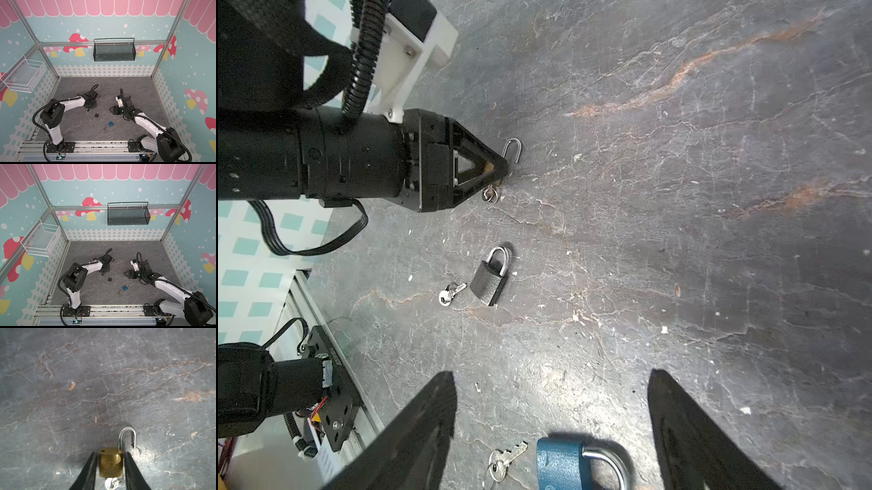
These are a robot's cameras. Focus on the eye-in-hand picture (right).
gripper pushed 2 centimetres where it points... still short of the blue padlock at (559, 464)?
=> Yes.
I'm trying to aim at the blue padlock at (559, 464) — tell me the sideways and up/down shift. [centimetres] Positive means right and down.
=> [0.6, 12.1]
